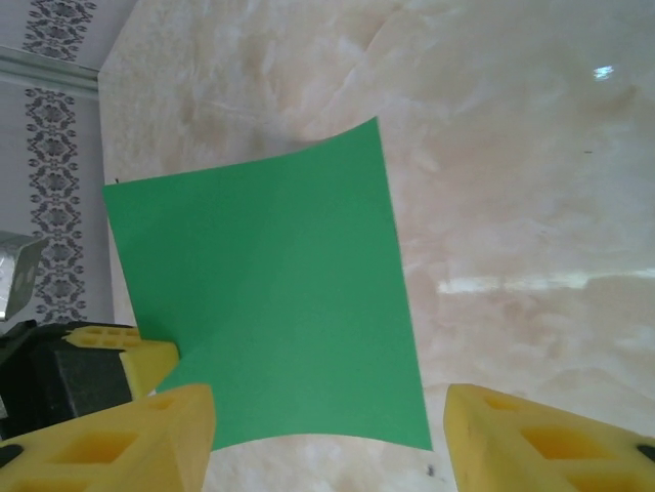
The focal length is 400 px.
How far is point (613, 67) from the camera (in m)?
0.151
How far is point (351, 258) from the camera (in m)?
0.250
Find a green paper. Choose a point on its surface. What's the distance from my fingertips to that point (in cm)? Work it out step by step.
Where the fingertips would meet: at (330, 402), depth ~ 9.3 cm
Green paper: at (262, 263), depth ~ 25.0 cm
Forward = object depth - fingertip depth = 25.0 - 9.3 = 15.7 cm
Right of the fingertips ~ -4.1 cm
Down from the fingertips ~ -2.7 cm
Straight-line distance = sqrt(forward**2 + right**2 + down**2) = sqrt(15.7**2 + (-4.1)**2 + (-2.7)**2) = 16.4 cm
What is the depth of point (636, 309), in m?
0.148
